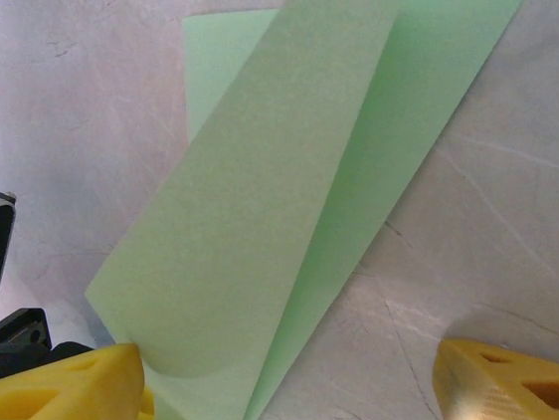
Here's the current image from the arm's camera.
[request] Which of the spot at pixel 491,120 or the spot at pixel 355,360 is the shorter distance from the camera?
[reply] the spot at pixel 491,120
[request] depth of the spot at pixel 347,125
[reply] 3.2 in
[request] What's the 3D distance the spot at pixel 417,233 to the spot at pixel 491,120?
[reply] 1.1 in
